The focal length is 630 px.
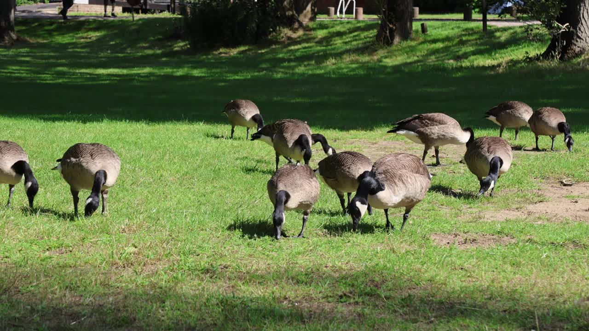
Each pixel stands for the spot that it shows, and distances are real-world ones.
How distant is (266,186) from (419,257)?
4.05 metres

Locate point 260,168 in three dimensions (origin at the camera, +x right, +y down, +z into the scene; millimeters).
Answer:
(-637, 65, 11922)

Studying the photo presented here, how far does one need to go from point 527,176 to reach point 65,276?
8476 mm

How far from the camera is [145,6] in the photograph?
65625 mm

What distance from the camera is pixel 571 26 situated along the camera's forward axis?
2567cm

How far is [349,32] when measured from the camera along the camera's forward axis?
3897 centimetres

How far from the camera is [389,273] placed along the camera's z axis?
629 cm

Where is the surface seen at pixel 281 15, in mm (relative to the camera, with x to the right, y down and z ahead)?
(-835, -9916, 41750)

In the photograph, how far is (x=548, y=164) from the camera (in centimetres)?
1228

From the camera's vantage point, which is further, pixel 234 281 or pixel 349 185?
pixel 349 185

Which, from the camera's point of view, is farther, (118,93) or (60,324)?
(118,93)

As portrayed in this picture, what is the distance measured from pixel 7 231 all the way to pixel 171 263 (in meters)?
2.06

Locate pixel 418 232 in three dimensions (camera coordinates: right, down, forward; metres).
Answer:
(1.52, 0.83, 7.76)

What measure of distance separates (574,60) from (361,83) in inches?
339

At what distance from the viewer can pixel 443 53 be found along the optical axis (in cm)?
3108

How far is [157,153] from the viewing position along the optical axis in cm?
1265

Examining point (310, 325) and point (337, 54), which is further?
point (337, 54)

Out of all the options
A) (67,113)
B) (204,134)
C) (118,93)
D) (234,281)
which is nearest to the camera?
(234,281)

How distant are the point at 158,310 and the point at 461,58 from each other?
26.7 m

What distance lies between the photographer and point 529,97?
21.3 metres

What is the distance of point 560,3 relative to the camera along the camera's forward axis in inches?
1011

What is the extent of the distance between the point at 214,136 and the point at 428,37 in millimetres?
21435

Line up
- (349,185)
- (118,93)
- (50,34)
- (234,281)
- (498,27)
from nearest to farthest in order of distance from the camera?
1. (234,281)
2. (349,185)
3. (118,93)
4. (498,27)
5. (50,34)
